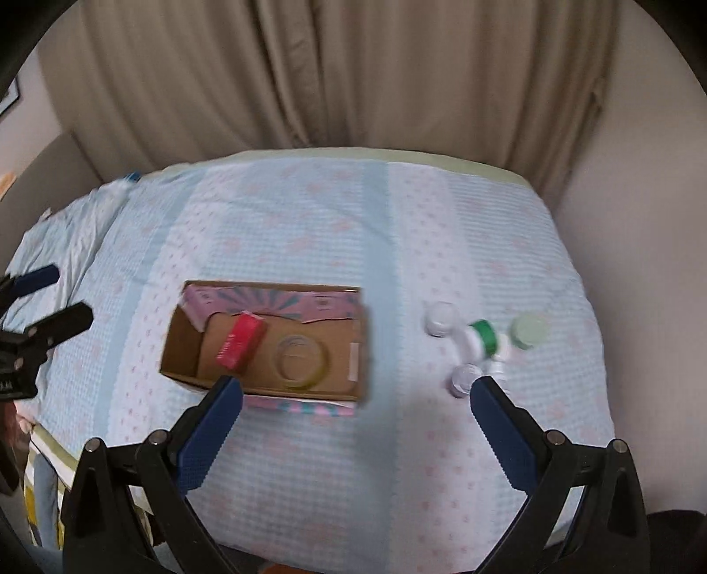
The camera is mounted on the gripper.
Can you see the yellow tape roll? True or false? True.
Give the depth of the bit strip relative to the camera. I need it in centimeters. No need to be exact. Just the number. No bit strip in this image.
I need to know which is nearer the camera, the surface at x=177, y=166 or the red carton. red carton
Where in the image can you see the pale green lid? x=528, y=331
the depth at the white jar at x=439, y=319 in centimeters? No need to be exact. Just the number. 44
